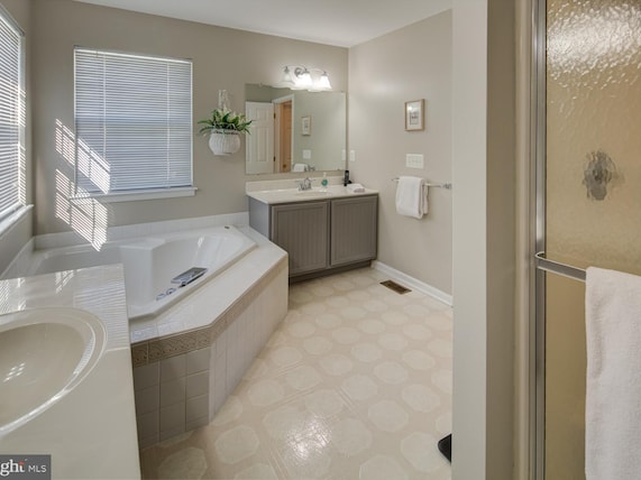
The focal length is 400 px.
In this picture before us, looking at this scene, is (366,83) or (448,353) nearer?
(448,353)

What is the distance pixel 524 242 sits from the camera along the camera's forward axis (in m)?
1.18

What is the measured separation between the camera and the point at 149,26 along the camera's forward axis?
3344mm

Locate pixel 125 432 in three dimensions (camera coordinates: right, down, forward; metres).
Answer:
(-0.36, 0.36, 0.74)

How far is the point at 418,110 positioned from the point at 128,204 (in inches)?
105

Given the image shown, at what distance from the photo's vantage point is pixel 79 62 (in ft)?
10.3

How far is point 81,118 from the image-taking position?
318 centimetres

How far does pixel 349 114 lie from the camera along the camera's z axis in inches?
177

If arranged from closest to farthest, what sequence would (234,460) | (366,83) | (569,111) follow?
(569,111) < (234,460) < (366,83)

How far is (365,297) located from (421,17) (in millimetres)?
2475

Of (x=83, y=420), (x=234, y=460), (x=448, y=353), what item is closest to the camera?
(x=83, y=420)

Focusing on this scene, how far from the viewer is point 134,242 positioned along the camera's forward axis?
3356 mm

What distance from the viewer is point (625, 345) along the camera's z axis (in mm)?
816

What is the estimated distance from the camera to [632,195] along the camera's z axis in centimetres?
90

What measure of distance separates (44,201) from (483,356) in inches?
130

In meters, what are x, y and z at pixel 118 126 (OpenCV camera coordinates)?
(-1.67, -0.95, 3.34)

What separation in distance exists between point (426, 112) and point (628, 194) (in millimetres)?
2745

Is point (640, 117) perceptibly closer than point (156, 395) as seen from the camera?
Yes

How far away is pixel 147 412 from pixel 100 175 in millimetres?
2260

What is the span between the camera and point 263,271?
8.96 ft

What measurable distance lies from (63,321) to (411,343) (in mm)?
2097

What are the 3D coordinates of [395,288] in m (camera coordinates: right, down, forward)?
(0.72, 0.47, 3.77)

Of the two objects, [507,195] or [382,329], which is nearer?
[507,195]
